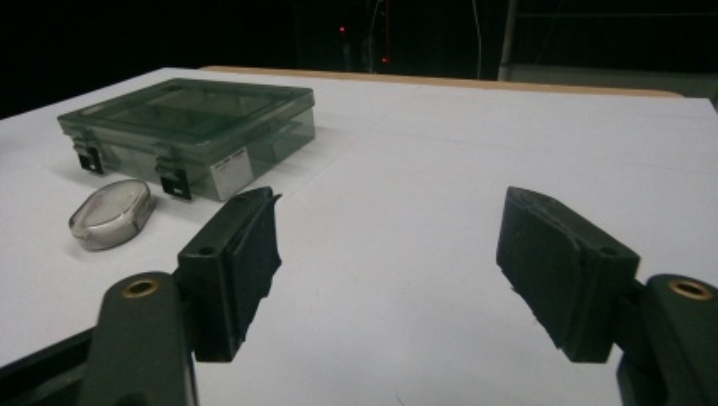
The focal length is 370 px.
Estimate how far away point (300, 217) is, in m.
0.249
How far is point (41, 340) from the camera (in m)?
0.180
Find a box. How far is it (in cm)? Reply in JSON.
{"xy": [190, 134], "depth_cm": 26.2}
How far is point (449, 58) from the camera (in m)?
1.592
